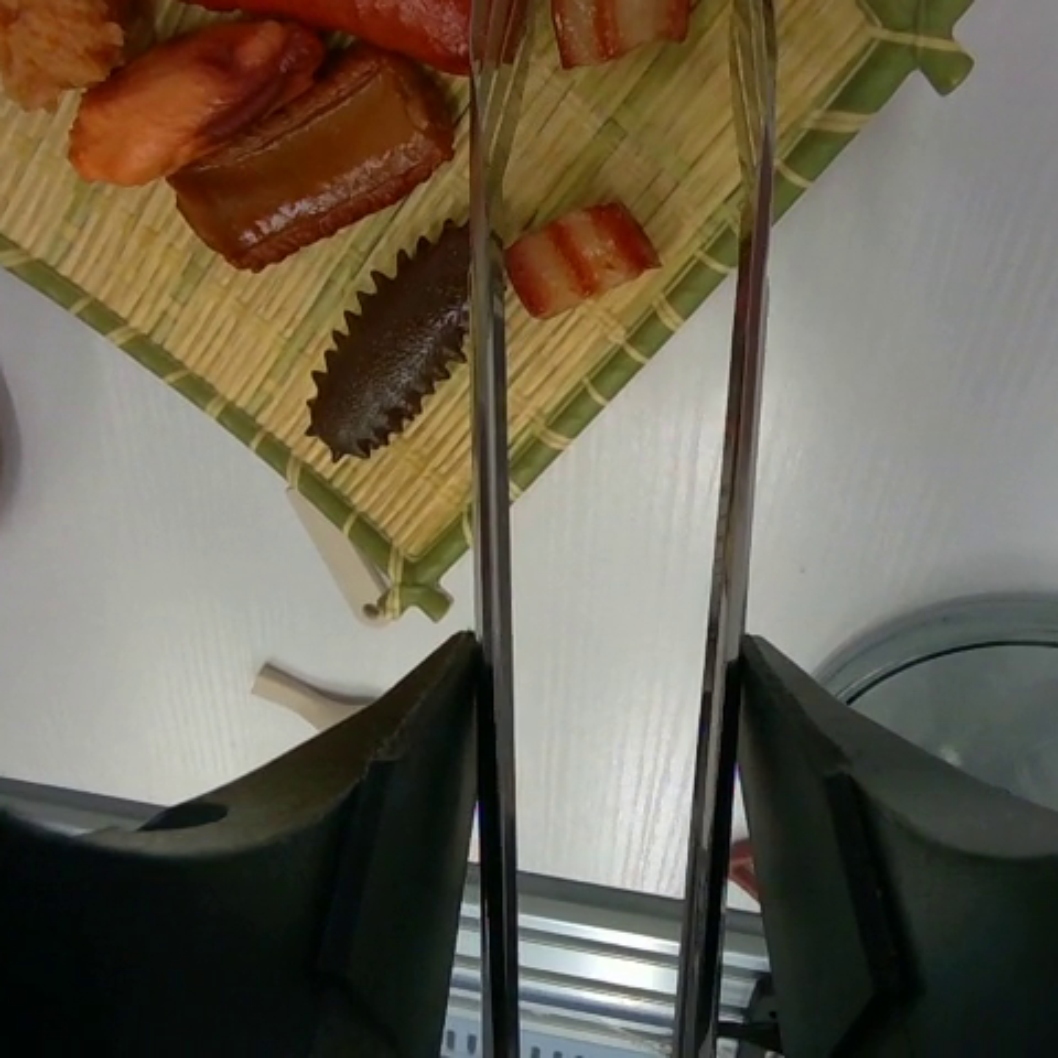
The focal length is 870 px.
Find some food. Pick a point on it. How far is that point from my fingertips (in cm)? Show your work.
Where the fingertips would meet: pixel (606, 651), depth ≈ 14.9 cm
Food: pixel (309, 155), depth ≈ 21.1 cm
Forward = object depth - fingertip depth = 21.1 - 14.9 = 6.2 cm
Right of the fingertips ≈ -7.4 cm
Down from the fingertips ≈ -11.4 cm
Straight-line distance = √(forward² + right² + down²) = √(6.2² + (-7.4)² + (-11.4)²) = 14.9 cm
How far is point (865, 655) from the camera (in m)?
0.285
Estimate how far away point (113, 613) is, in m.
0.325
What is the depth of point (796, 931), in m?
0.098
